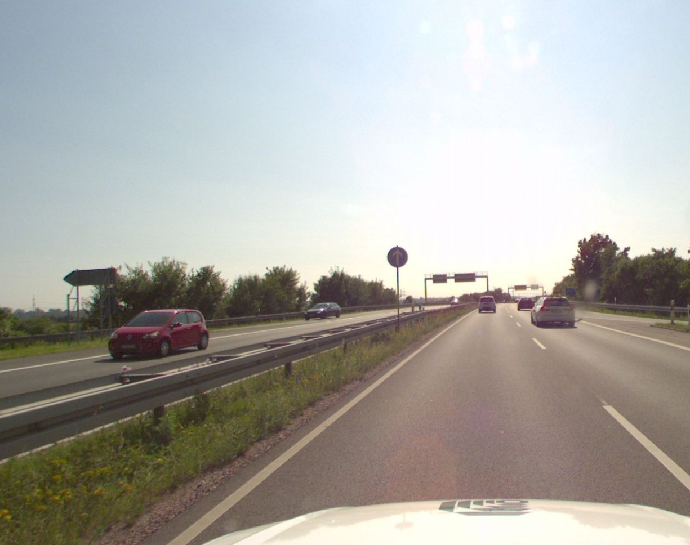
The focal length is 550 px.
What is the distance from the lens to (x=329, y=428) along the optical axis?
648 cm

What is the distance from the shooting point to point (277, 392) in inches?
333

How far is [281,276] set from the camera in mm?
61846

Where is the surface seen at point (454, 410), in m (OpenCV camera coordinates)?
(1.49, 1.81, 7.09)

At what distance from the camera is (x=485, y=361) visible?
12144 mm

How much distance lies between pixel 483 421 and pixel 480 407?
2.70 ft

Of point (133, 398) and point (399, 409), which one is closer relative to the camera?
point (133, 398)

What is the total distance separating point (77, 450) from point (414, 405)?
380cm

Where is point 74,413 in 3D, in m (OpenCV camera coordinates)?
(-2.10, 1.15, 5.09)

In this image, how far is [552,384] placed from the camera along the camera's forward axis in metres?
8.61

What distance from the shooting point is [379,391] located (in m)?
8.94

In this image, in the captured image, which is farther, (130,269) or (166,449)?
(130,269)

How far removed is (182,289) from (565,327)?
34053mm

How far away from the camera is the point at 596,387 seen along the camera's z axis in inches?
317

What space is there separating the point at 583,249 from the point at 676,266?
2740 cm

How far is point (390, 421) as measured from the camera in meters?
6.54

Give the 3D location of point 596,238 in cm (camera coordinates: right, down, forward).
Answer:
(3170, -435, 6391)

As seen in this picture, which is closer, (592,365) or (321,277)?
(592,365)

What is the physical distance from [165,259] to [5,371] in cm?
3304

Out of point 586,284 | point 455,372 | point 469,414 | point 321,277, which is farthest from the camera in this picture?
point 321,277

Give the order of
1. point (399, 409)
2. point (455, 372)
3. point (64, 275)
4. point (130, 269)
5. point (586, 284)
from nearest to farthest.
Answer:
point (399, 409) → point (455, 372) → point (64, 275) → point (130, 269) → point (586, 284)

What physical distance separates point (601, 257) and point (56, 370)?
50228mm

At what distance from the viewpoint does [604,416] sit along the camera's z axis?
20.0ft
